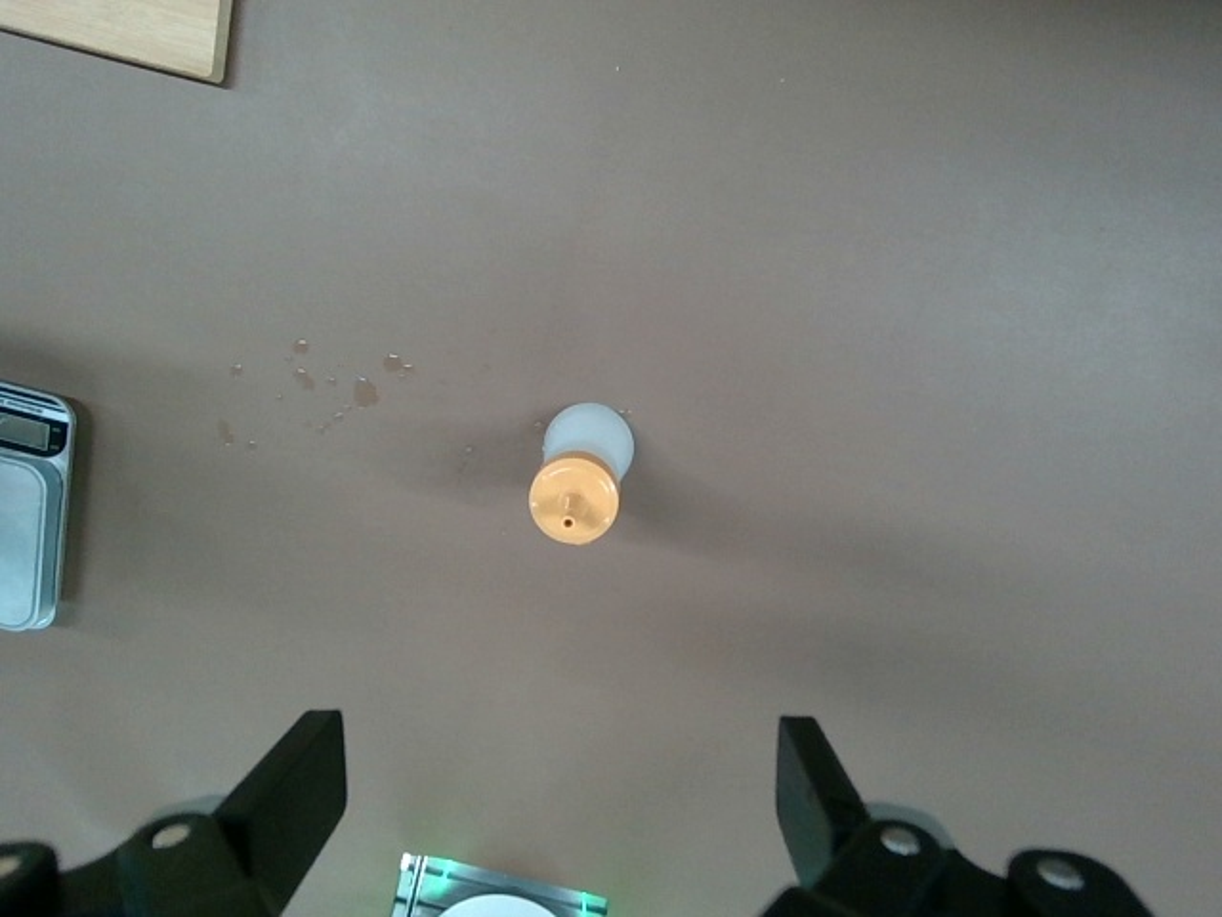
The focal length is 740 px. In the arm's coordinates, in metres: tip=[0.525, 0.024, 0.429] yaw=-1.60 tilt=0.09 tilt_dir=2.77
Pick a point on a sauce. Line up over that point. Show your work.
Sauce: pixel (575, 484)
Where the gripper would land: (607, 467)
Gap right in the image ≈ -0.018 m
Gap up in the image ≈ -0.008 m
Image right, in the arm's axes = (cos(yaw), sin(yaw)) = (cos(-1.60), sin(-1.60)) = (-0.029, -1.000)
Image up, in the arm's axes = (-sin(yaw), cos(yaw)) = (1.000, -0.029)
Move = gap right * image right + gap up * image up = -0.018 * (-0.029, -1.000) + (-0.008) * (1.000, -0.029) = (-0.007, 0.018) m
Goal = tip + move = (0.525, 0.024) + (-0.007, 0.018) = (0.518, 0.042) m
Length of the move = sqrt((-0.007)^2 + 0.018^2) = 0.019 m
Lined up already (within 0.02 m)? 0.019 < 0.02, so yes
